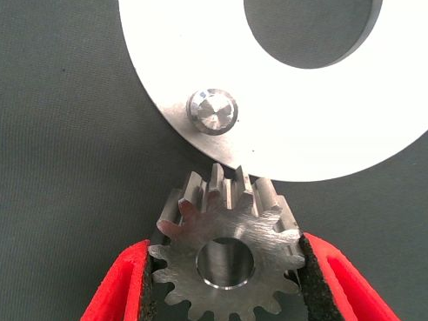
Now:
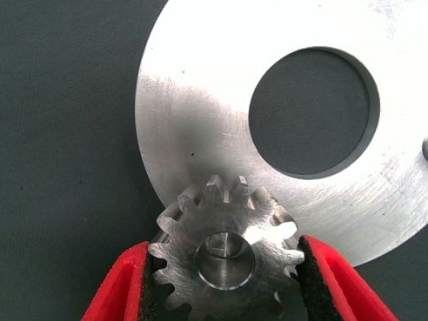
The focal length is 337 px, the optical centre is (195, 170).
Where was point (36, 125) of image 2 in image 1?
[31, 7]
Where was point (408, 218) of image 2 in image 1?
[418, 115]
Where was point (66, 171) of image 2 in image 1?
[61, 59]
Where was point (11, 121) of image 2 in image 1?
[4, 1]
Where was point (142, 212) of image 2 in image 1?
[140, 106]
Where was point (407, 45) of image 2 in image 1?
out of view
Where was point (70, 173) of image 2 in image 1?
[65, 61]
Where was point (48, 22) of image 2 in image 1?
out of view
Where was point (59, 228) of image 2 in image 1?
[53, 123]
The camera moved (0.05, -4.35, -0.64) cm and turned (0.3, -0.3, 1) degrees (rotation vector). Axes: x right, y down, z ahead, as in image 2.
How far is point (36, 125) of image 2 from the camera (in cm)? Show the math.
Same point in image 1: (31, 7)
Lens distortion: small
Without the rotation = (31, 7) rotated by (-0.3, 0.3, -1) degrees = (31, 12)
Shift in y = 12 − 125 = -113 px
Pixels from centre = 12 − 170 = -158 px
Depth = (focal length × move down − pixels from centre × move ahead) ÷ shift = (337 × (-4.35) − (-158) × (-0.64)) ÷ (-113) = (-1465.95 − 101.12) ÷ (-113) = -1567.07 ÷ (-113) = 13.9 cm
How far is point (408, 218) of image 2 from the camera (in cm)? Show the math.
Same point in image 1: (418, 115)
Lens distortion: small
Without the rotation = (418, 115) rotated by (-0.3, 0.3, -1) degrees = (419, 113)
Shift in y = 113 − 218 = -105 px
Pixels from centre = 113 − 170 = -57 px
Depth = (focal length × move down − pixels from centre × move ahead) ÷ shift = (337 × (-4.35) − (-57) × (-0.64)) ÷ (-105) = (-1465.95 − 36.48) ÷ (-105) = -1502.43 ÷ (-105) = 14.3 cm
